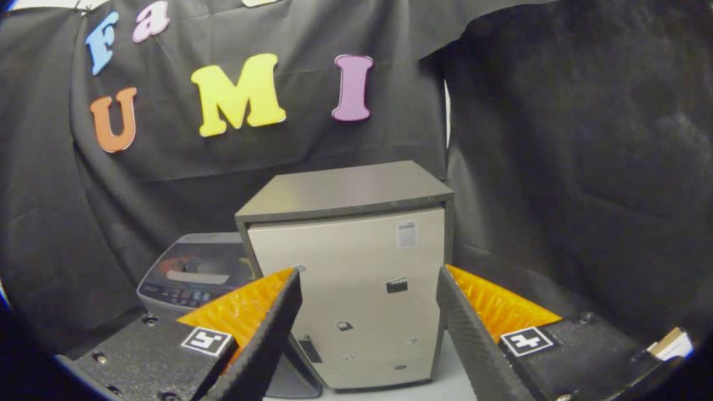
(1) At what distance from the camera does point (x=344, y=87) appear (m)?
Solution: around 0.980 m
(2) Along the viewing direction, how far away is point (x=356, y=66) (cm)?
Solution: around 95.2 cm
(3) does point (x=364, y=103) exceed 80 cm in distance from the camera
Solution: yes
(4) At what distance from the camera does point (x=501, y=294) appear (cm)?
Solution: around 11.0 cm
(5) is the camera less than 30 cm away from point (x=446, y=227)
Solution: no
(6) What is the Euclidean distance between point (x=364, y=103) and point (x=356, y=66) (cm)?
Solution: around 17.4 cm
